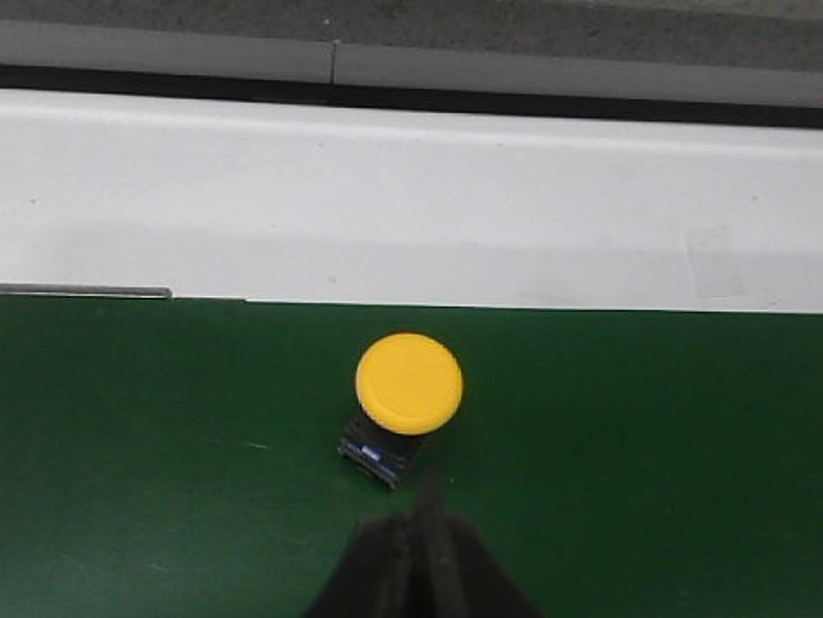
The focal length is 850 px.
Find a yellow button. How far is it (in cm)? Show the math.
Position in the image: (408, 375)
Opposite edges: (355, 383), (461, 383)
Size in pixels = 461 − 355 = 106 px
True size ≈ 3.8 cm
Distance = focal length × true size ÷ size in pixels = 850 × 3.8 ÷ 106 = 30.5 cm
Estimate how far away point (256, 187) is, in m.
0.484
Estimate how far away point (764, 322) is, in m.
0.416
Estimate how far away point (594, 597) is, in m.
0.354
